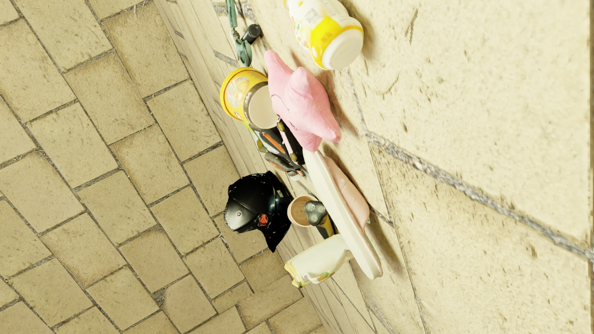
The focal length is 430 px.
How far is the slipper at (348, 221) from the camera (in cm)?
77.2
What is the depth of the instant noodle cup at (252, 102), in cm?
89.7
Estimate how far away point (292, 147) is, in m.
0.840
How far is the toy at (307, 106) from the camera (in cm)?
67.5
